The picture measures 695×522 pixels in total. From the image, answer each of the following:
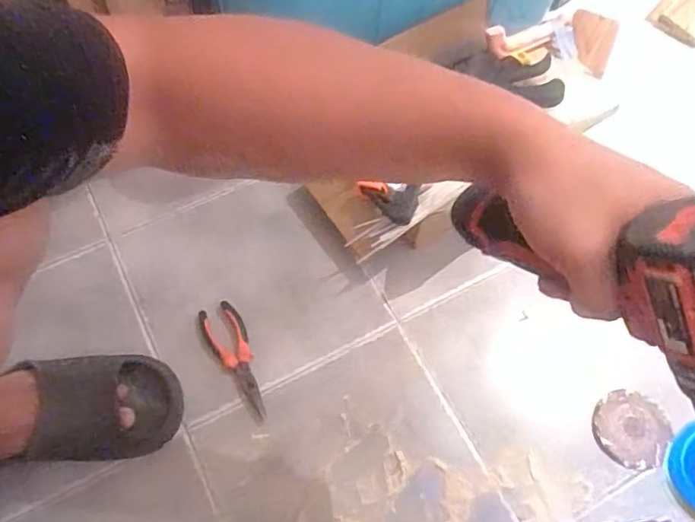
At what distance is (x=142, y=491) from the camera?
2.188 feet

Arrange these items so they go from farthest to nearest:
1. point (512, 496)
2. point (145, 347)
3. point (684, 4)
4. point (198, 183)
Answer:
1. point (684, 4)
2. point (198, 183)
3. point (145, 347)
4. point (512, 496)

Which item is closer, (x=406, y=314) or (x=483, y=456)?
(x=483, y=456)

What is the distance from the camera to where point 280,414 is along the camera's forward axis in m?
0.707

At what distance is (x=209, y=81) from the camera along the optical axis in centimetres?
31.9

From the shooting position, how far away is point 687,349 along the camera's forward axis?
0.289 meters

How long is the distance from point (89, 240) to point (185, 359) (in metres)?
0.232

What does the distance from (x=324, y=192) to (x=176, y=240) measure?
0.224 metres

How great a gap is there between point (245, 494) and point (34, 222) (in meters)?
0.427

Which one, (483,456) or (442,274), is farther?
(442,274)

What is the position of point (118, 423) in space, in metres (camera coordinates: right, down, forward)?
(-0.273, 0.193, 0.681)

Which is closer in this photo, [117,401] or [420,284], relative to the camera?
[117,401]

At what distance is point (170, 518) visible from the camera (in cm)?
65.6

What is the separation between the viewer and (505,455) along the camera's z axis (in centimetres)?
69.4

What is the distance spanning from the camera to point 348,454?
69.0cm

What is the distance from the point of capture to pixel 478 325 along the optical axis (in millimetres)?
772

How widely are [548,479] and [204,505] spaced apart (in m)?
0.404

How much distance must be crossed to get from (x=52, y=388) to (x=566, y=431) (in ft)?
2.056

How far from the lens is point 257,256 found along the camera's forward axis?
0.798 m

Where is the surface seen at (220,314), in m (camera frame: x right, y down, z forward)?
(-0.169, 0.071, 0.758)

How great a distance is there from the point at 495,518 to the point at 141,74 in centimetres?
59.6

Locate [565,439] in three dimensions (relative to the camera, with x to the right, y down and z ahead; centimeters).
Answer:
(26.8, 21.9, 70.4)

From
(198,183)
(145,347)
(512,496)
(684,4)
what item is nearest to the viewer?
(512,496)
